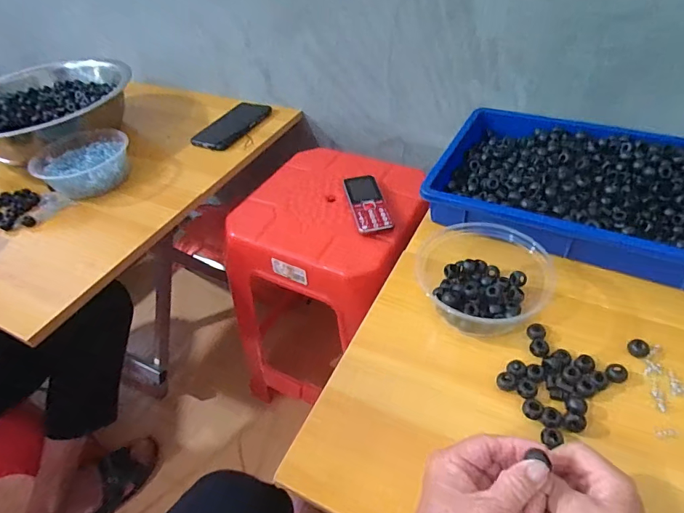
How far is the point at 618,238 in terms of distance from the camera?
17.96 inches

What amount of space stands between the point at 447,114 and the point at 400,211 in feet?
0.68

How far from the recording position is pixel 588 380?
1.249 feet

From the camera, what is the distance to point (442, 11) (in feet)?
2.04

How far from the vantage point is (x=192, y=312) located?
1.92 metres

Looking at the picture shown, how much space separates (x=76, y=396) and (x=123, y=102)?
54.7cm

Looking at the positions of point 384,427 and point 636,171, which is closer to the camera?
point 384,427

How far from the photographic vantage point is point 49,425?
74.9 centimetres

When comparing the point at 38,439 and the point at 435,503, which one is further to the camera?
the point at 38,439

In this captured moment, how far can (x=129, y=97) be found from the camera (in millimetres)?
833

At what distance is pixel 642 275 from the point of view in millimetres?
457

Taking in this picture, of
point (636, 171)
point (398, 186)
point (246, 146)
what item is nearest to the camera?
point (636, 171)

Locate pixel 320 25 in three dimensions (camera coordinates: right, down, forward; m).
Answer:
(-0.035, -0.400, 0.737)

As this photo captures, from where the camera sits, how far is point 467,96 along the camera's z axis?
2.231 ft

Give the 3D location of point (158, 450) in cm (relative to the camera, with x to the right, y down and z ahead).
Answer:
(-39.2, 41.6, 92.4)

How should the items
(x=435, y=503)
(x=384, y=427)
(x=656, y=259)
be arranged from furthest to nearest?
(x=656, y=259) → (x=384, y=427) → (x=435, y=503)

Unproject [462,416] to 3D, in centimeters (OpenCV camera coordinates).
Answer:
(11.1, 14.7, 38.4)

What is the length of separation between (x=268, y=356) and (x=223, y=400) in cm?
14.3

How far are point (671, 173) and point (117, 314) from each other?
875mm

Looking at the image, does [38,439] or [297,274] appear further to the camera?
[38,439]

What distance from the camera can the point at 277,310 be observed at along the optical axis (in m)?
1.05

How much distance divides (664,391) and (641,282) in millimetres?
143

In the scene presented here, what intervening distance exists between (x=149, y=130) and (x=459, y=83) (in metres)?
0.60
